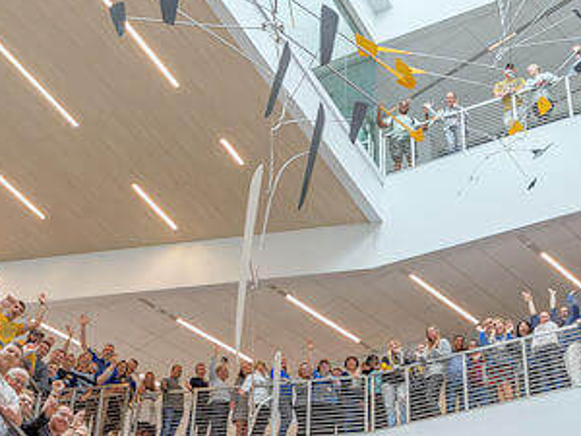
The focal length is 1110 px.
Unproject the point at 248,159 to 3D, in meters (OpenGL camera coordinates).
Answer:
(-0.49, 0.68, -13.17)

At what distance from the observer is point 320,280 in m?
14.1

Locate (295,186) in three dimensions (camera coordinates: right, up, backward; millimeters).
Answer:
(55, 357, -13193)

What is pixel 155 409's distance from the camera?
43.5 feet

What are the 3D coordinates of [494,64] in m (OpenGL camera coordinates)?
(2.88, 2.14, -15.95)

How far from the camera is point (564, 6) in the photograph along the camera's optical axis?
1541 cm

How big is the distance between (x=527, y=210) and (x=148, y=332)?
5.81 m

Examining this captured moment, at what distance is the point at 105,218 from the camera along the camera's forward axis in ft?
47.1

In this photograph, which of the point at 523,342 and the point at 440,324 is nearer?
the point at 523,342

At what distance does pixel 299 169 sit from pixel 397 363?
102 inches

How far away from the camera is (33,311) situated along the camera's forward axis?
48.0ft

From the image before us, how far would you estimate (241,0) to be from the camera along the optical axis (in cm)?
1136

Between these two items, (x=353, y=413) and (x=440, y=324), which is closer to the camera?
(x=353, y=413)

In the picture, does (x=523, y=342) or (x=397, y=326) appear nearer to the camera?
(x=523, y=342)

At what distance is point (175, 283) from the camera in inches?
568

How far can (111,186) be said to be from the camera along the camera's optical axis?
45.2ft

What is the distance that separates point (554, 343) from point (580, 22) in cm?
574

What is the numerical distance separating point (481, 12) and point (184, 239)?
5098mm

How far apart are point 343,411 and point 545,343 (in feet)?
8.08

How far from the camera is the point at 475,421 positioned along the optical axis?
1192cm

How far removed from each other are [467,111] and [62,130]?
4945 millimetres
